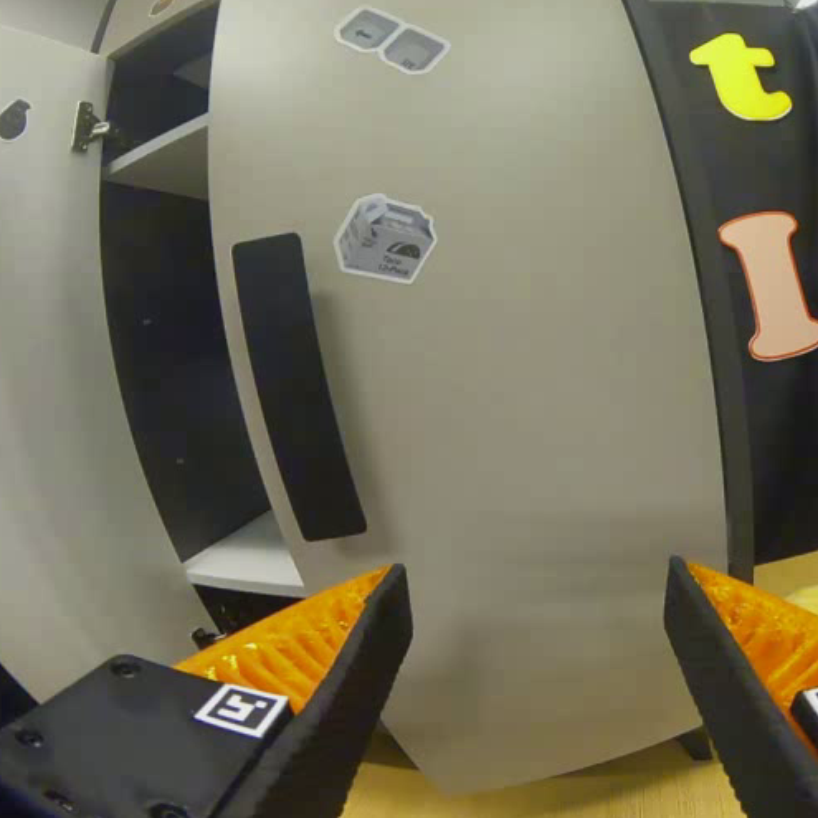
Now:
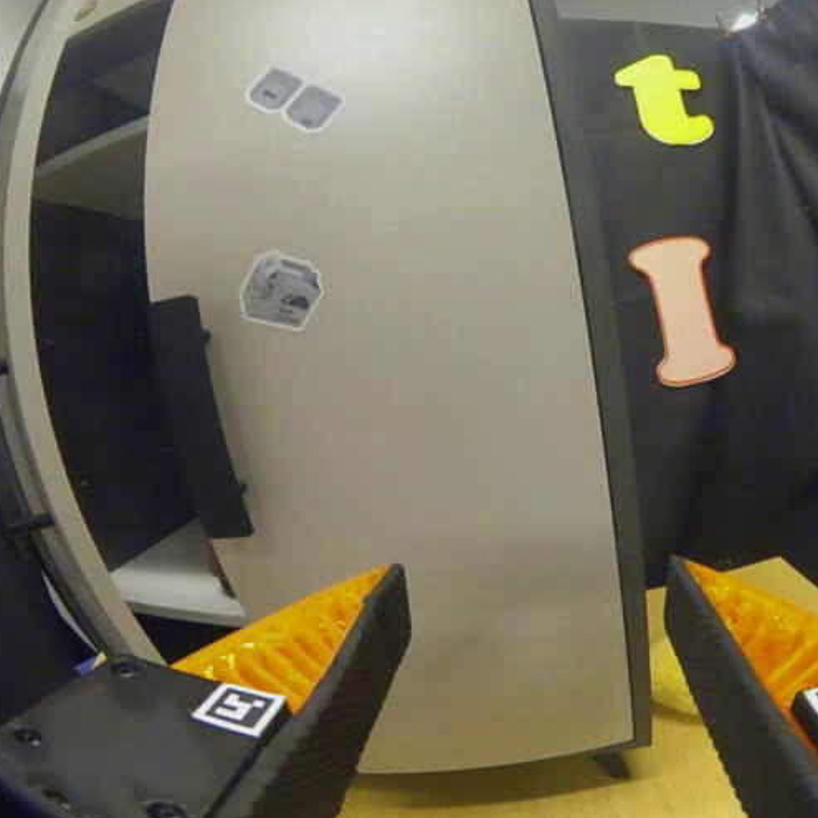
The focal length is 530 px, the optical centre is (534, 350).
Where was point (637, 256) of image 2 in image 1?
[725, 232]
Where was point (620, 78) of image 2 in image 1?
[695, 57]
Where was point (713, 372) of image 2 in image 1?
[804, 347]
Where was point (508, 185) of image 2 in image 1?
[610, 144]
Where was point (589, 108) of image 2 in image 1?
[675, 78]
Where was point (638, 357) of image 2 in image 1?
[731, 334]
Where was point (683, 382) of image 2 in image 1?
[775, 357]
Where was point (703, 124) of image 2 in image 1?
[781, 100]
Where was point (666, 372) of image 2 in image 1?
[758, 347]
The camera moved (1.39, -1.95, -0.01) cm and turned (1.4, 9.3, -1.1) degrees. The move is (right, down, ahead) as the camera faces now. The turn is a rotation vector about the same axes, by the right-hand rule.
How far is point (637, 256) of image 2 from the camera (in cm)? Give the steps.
In image 1: (725, 232)
Lens distortion: too large to triangulate
Estimated depth: about 99.4 cm
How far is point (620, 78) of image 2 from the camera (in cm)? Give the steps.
In image 1: (695, 57)
Lens distortion: too large to triangulate
Estimated depth: about 104.4 cm
